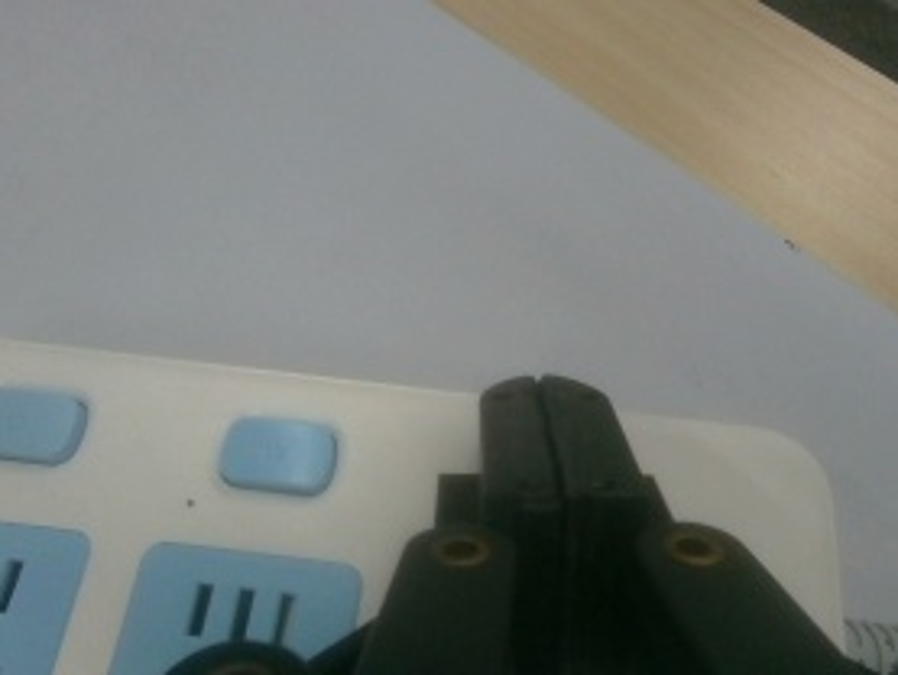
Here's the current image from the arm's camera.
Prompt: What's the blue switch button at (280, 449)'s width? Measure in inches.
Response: 0.5

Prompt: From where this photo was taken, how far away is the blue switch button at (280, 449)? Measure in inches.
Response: 4.5

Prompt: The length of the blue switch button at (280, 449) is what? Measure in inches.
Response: 0.7

